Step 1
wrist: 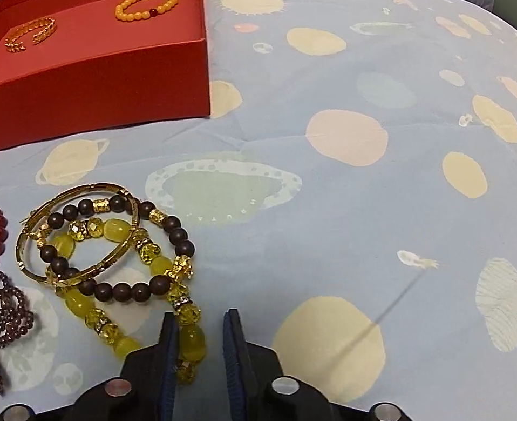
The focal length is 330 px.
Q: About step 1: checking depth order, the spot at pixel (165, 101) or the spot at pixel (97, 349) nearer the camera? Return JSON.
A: {"result": "spot at pixel (97, 349)"}
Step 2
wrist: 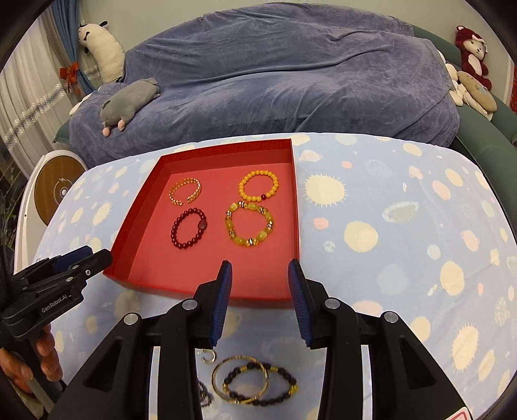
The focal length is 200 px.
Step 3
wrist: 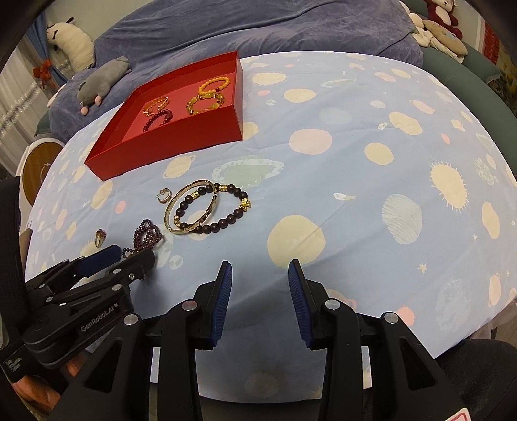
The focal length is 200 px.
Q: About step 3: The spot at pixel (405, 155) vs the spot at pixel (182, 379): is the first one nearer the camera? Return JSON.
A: {"result": false}
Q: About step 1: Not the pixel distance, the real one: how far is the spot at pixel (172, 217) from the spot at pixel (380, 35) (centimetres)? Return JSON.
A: {"result_cm": 24.6}
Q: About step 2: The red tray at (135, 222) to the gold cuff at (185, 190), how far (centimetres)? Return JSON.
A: {"result_cm": 10.5}
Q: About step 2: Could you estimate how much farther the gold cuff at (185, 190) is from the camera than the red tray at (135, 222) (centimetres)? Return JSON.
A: {"result_cm": 6.4}
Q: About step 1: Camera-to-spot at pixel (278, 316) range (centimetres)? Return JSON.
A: {"result_cm": 12.5}
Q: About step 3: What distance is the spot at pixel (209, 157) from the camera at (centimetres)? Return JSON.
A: {"result_cm": 21.5}
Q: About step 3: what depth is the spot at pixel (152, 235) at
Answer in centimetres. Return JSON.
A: {"result_cm": 17.9}
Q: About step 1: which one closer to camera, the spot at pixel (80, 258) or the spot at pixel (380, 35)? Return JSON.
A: {"result": "spot at pixel (80, 258)"}
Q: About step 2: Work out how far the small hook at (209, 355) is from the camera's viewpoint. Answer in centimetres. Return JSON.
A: {"result_cm": 17.3}
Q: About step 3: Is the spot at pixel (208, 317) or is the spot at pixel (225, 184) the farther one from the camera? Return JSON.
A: {"result": "spot at pixel (225, 184)"}
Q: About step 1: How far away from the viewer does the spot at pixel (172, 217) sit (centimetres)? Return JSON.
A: {"result_cm": 14.2}
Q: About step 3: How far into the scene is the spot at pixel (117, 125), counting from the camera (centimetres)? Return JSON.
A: {"result_cm": 27.3}
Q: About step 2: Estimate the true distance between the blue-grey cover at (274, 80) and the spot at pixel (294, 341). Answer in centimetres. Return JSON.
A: {"result_cm": 95.3}
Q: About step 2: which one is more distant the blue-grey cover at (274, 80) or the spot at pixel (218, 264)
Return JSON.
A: {"result": "blue-grey cover at (274, 80)"}
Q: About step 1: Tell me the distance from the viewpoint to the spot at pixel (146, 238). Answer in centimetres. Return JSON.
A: {"result_cm": 13.7}
